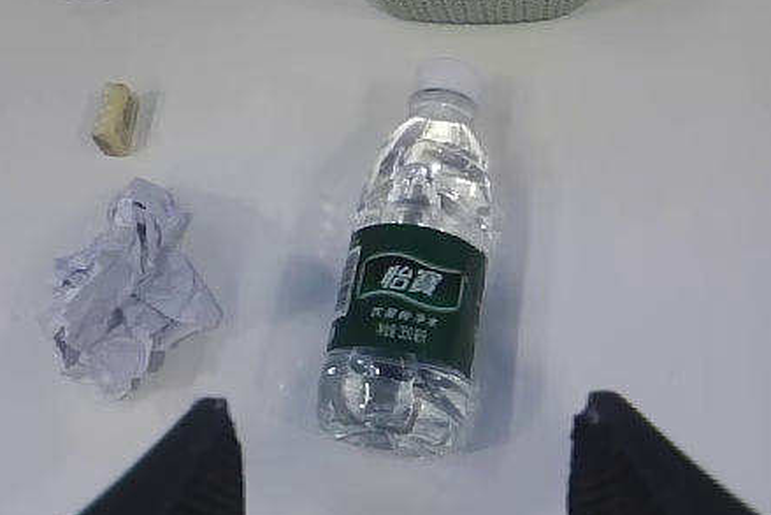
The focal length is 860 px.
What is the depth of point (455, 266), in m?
0.348
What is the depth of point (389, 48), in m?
0.461
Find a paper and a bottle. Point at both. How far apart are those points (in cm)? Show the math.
Paper: at (125, 292), depth ≈ 37.0 cm
Bottle: at (413, 282), depth ≈ 33.9 cm
Difference across the image ≈ 12.3 cm
Depth difference = 37.0 - 33.9 = 3.1 cm
Straight-line distance = sqrt(difference across the image^2 + depth difference^2) = sqrt(12.3^2 + 3.1^2) = 12.7 cm
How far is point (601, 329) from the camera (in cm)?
37.9
